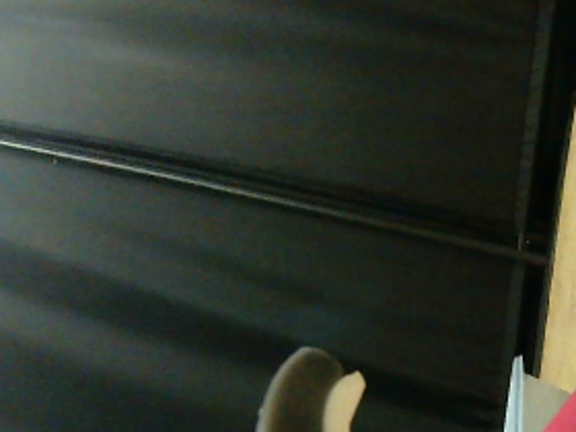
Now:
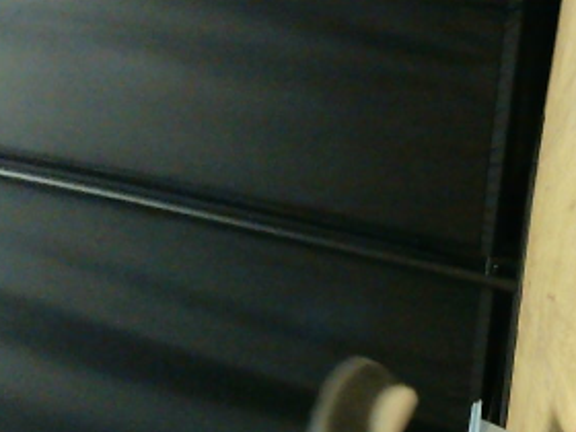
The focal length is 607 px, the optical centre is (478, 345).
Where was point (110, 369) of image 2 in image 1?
[165, 337]
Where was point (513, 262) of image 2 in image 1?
[544, 238]
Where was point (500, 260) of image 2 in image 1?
[532, 236]
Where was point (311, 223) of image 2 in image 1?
[352, 199]
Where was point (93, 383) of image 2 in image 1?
[150, 350]
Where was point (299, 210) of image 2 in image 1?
[340, 187]
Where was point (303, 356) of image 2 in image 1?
[344, 326]
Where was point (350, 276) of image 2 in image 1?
[388, 250]
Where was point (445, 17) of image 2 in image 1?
out of view
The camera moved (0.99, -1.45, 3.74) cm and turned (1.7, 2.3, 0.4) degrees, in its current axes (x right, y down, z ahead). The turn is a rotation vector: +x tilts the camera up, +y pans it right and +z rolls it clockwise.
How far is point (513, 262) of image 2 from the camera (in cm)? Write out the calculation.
Match in image 1: (544, 238)
Lens distortion: small
Corrected for the turn = (544, 238) rotated by (-1.7, -2.3, -0.4) degrees = (519, 256)
Parallax in x = 519 - 513 = 6 px, too small to triangulate
Depth by eye ~ 78.6 cm
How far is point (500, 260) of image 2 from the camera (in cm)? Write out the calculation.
Match in image 1: (532, 236)
Lens distortion: small
Corrected for the turn = (532, 236) rotated by (-1.7, -2.3, -0.4) degrees = (507, 254)
Parallax in x = 507 - 500 = 7 px, too small to triangulate
Depth by eye ~ 78.2 cm
